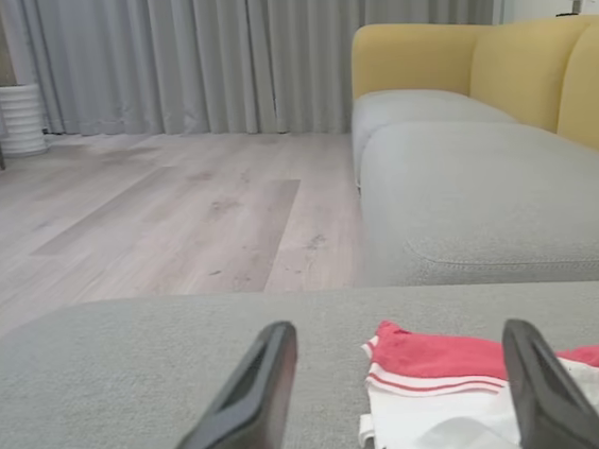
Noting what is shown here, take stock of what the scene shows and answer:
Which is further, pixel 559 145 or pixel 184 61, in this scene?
pixel 184 61

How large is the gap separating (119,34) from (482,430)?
391.0cm

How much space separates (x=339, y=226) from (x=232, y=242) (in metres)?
0.356

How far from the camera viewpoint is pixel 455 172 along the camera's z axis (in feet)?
2.898

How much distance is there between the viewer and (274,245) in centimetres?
162.7

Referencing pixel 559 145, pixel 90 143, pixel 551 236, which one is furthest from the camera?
pixel 90 143

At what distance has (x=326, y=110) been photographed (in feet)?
12.274

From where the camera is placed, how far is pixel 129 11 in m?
3.666

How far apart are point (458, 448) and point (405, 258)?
1.486 feet

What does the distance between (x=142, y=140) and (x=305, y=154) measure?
113.4cm

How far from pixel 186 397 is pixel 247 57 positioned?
140.95 inches

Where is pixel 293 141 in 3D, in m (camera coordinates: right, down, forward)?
(-0.022, -0.503, 3.366)

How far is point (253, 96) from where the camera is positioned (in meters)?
3.751

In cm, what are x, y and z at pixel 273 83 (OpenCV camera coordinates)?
(-15.4, -93.2, 371.6)

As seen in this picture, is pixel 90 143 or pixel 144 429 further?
pixel 90 143

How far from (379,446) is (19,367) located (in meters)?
0.276

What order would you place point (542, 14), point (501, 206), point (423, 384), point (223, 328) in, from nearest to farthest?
1. point (423, 384)
2. point (223, 328)
3. point (501, 206)
4. point (542, 14)

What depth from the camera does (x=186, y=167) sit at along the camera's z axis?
2.774 meters

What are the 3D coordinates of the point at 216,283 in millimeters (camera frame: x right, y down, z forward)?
(-210, 155, 1386)

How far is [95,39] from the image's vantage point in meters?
3.729

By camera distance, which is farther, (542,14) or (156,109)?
(156,109)

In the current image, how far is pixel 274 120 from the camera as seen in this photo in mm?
3784

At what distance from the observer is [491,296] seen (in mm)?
412
